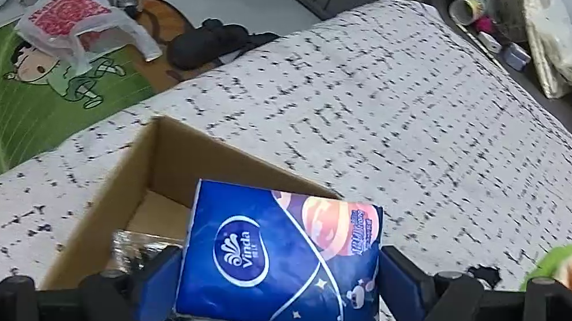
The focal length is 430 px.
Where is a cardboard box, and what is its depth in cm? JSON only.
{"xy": [149, 192], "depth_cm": 37.0}
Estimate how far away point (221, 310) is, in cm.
12.9
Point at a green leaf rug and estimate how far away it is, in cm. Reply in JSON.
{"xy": [15, 104], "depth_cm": 88.9}
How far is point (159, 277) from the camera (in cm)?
11.5
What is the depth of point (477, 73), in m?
0.690
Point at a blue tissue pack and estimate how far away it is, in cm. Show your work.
Location: (281, 260)
Edge pixels: (184, 245), (376, 273)
Size in pixels = √((376 − 184)² + (273 − 245)²) = 194 px
Actual size ≈ 6.5 cm
Distance = focal length × actual size / size in pixels = 430 × 6.5 / 194 = 14.4 cm
